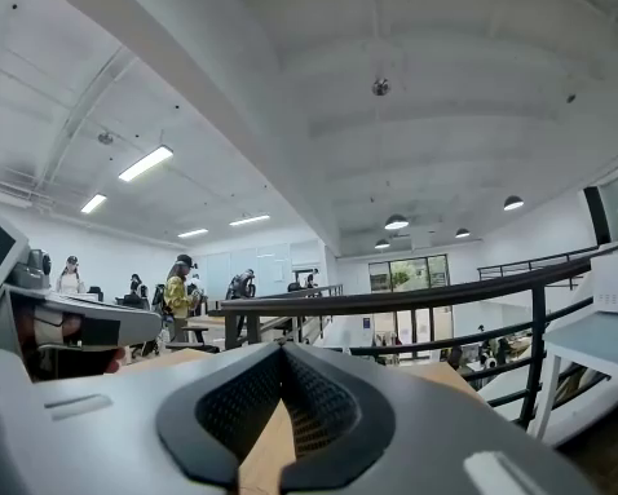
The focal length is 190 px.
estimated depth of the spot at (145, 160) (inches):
77.9
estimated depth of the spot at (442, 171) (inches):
173.3
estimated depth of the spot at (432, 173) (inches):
178.1
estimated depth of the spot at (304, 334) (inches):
93.2
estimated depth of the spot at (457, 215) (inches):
248.7
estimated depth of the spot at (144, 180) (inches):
139.6
